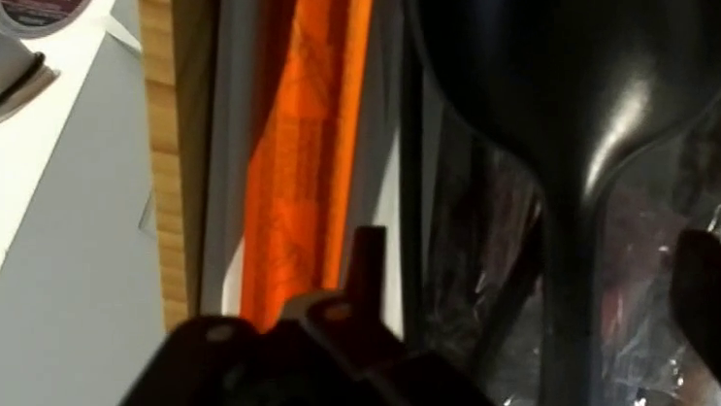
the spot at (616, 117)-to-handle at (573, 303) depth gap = 3.3 cm
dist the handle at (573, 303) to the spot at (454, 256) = 4.1 cm
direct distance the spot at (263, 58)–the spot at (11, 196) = 48.5 cm
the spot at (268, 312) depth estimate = 21.1 cm
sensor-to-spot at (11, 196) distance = 58.9 cm
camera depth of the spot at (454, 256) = 20.9 cm
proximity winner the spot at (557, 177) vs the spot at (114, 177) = the spot at (557, 177)
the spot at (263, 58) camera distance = 17.9 cm
